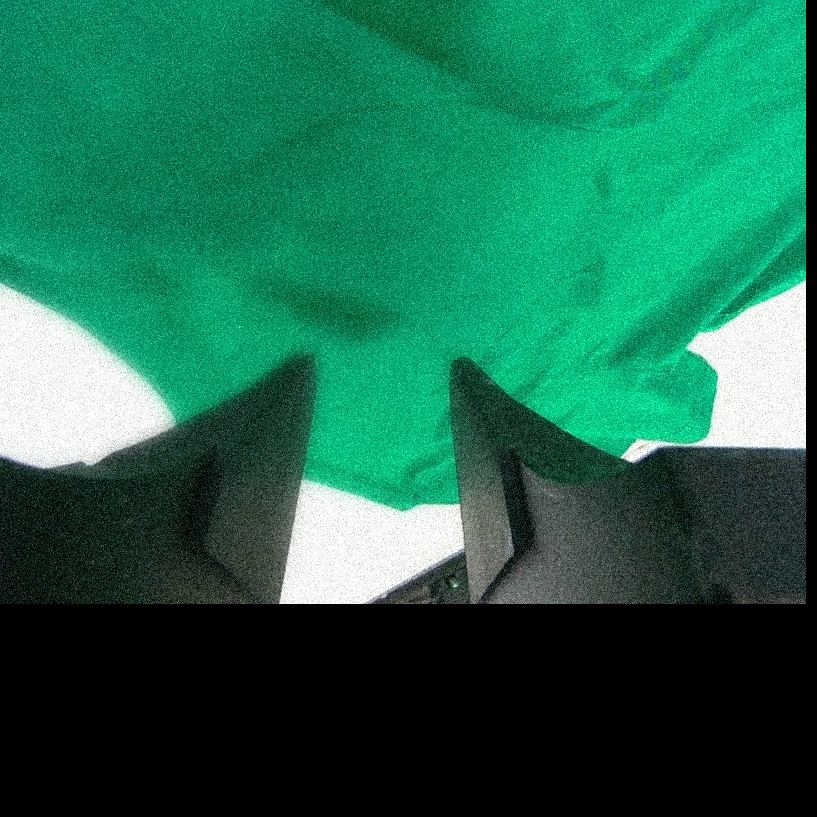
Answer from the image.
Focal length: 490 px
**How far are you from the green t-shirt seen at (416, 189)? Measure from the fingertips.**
0.067 metres.

